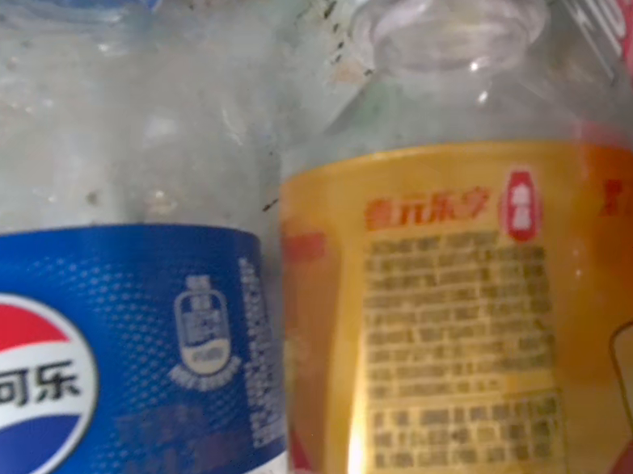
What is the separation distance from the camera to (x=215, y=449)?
9.1 centimetres

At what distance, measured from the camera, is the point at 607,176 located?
0.062 metres

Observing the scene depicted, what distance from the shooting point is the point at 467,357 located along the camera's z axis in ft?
0.194

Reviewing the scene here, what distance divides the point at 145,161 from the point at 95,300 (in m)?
0.024

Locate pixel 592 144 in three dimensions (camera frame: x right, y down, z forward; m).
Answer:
(0.034, -0.011, 0.062)

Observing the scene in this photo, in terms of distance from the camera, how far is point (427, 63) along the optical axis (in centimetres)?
7.7

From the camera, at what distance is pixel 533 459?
56mm

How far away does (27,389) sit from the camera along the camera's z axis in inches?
3.60

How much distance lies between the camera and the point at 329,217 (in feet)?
0.225

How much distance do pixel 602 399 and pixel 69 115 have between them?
0.307 feet

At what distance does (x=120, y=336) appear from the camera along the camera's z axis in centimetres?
9.2

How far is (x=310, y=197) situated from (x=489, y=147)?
23 mm

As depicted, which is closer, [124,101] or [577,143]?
[577,143]

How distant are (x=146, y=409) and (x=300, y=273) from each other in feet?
0.114

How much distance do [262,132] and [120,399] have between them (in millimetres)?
68

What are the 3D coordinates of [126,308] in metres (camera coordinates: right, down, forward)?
(-0.026, 0.010, 0.092)

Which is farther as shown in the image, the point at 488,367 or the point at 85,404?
the point at 85,404

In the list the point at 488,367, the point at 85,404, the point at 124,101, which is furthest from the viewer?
the point at 124,101

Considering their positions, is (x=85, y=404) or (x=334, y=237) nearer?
(x=334, y=237)

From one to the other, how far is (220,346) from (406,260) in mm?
44

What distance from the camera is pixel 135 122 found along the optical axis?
10.9cm

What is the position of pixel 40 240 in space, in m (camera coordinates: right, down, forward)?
(-0.037, 0.001, 0.095)

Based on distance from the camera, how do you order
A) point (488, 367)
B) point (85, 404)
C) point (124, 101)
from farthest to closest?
1. point (124, 101)
2. point (85, 404)
3. point (488, 367)
